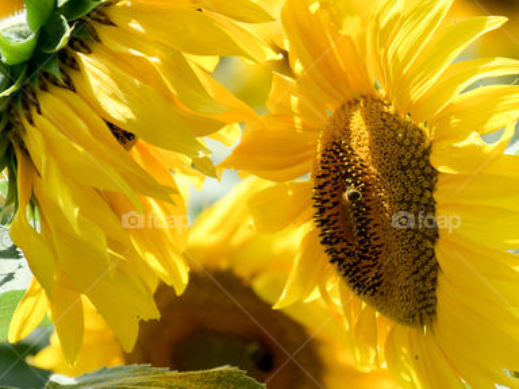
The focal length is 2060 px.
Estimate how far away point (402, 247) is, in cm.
87.3
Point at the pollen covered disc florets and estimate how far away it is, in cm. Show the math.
Position in the image: (379, 208)
Edges: (357, 97), (406, 324)
Apparent span = √((406 - 357)² + (324 - 97)²) = 232 px
Real span ≈ 9.9 cm
Distance from the camera = focal length × real span / apparent span = 2060 × 9.9 / 232 = 87.9 cm
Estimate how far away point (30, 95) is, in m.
0.78
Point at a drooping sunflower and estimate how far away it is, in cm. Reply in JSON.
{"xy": [412, 197], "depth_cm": 86.5}
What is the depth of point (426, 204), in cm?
86.7
